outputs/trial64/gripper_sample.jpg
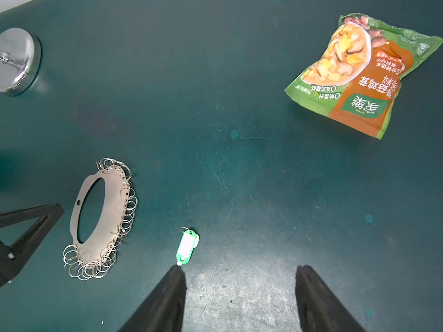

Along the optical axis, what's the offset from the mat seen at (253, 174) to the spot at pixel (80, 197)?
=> roughly 107 mm
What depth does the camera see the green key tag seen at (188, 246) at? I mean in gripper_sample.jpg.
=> roughly 316 mm
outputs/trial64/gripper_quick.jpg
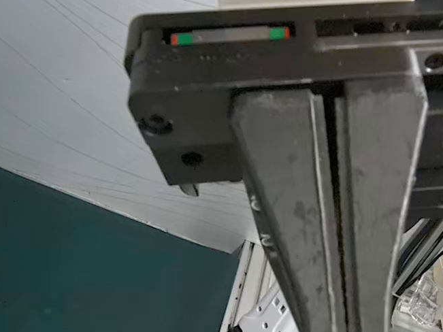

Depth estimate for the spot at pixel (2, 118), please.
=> roughly 845 mm
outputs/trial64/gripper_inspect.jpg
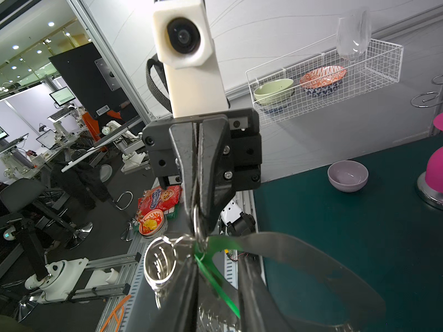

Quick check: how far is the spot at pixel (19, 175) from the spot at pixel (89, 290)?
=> roughly 2704 mm
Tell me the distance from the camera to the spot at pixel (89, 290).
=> roughly 739 mm
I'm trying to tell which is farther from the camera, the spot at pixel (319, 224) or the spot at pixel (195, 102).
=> the spot at pixel (319, 224)
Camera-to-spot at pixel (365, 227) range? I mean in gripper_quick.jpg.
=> roughly 100 mm
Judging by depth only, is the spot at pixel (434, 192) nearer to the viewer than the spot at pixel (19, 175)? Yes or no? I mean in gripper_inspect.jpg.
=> yes
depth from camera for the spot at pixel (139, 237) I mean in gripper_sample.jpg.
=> roughly 350 mm
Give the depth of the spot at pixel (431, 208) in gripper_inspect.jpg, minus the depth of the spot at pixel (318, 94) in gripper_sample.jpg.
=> 307 mm
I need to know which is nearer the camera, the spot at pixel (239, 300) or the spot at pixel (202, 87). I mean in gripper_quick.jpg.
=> the spot at pixel (202, 87)
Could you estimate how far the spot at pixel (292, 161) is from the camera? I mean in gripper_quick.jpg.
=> roughly 108 mm
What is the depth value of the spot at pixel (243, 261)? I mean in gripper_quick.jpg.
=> roughly 808 mm
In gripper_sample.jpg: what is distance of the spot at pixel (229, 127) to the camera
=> roughly 322 mm
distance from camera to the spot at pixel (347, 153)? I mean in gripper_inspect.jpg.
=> roughly 821 mm
